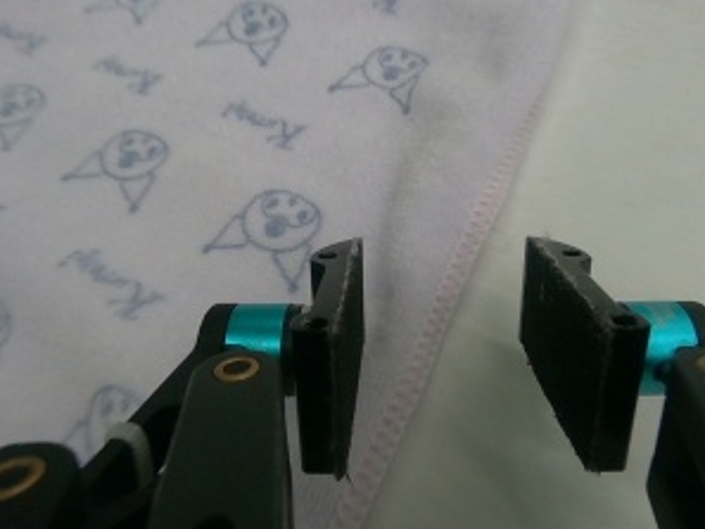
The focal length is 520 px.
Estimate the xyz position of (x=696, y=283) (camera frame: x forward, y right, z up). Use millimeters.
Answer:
(110, 77, -4)

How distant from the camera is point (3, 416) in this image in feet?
0.380

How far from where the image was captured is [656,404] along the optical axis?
0.278ft

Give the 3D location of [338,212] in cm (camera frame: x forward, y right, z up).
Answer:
(12.8, -0.3, 1.3)

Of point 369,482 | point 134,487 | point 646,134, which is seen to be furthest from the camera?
point 646,134

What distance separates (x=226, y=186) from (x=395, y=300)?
0.067 meters

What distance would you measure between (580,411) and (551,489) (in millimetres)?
34

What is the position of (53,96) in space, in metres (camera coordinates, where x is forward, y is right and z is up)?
(0.184, -0.102, 0.058)

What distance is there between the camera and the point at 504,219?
117 mm

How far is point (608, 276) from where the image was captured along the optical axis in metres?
0.114

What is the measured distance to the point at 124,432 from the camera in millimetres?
65

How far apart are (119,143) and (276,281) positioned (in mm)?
86

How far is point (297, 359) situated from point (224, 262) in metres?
0.063

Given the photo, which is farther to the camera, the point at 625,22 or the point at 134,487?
the point at 625,22

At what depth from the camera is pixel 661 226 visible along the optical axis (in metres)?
0.117

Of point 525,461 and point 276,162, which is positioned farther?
point 276,162

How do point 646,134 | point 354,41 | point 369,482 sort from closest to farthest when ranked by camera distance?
1. point 369,482
2. point 646,134
3. point 354,41

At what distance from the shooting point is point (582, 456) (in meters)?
0.073

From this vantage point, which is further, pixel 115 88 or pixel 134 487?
pixel 115 88

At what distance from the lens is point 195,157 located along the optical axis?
0.157 meters

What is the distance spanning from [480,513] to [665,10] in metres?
0.153

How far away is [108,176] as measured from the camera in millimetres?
161

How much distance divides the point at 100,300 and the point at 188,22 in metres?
0.108
